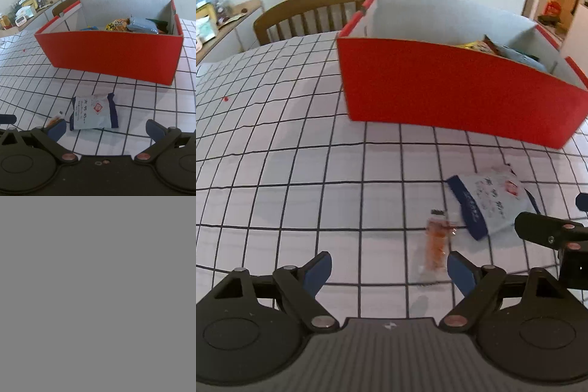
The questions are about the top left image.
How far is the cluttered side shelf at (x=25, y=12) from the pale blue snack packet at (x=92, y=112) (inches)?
They're about 36.7 inches apart.
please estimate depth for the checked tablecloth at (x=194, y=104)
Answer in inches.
7.3 inches or so.
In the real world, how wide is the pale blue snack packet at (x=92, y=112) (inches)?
Close to 2.9 inches.
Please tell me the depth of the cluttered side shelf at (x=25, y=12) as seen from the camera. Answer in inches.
I'd estimate 25.2 inches.
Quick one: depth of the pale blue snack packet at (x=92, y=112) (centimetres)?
It's about 19.8 centimetres away.
